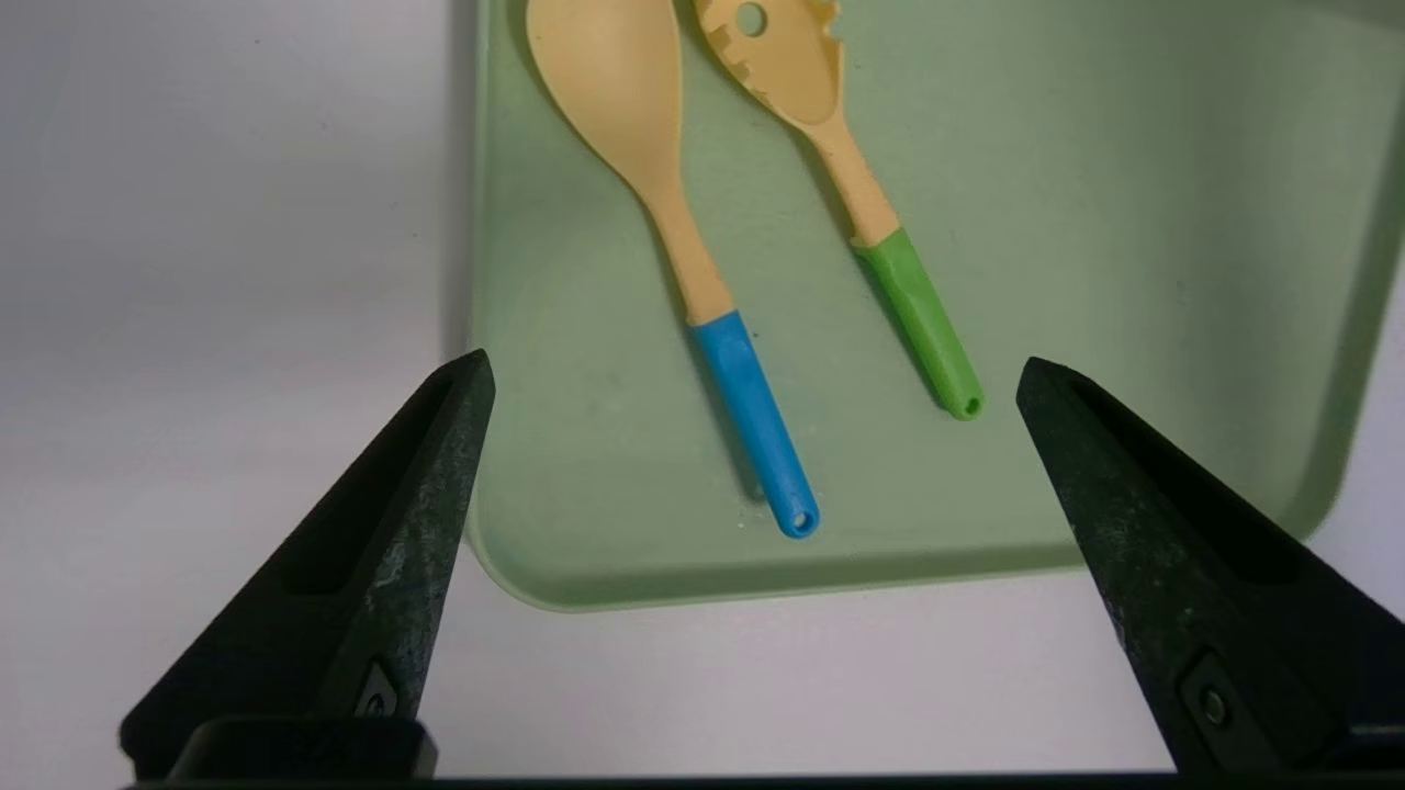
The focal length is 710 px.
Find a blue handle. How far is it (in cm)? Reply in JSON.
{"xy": [725, 338], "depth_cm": 21.3}
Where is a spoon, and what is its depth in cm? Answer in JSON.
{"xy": [607, 53], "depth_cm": 19.2}
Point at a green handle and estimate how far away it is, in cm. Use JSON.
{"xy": [895, 261], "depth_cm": 22.6}
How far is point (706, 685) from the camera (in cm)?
25.0
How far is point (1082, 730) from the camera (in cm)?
31.4
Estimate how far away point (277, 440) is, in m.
0.194
